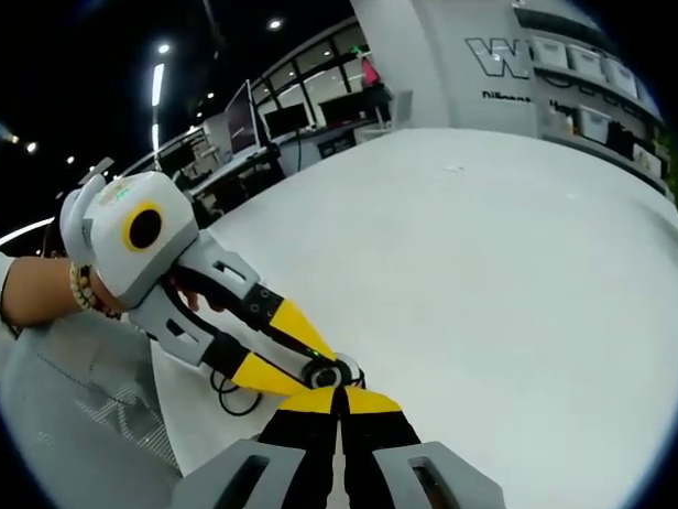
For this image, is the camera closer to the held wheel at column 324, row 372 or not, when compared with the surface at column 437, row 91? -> Yes.
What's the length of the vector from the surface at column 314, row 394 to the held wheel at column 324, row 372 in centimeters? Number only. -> 4.4
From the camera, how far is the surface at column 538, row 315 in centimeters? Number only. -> 12.7
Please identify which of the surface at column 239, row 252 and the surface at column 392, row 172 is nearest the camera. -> surface at column 239, row 252
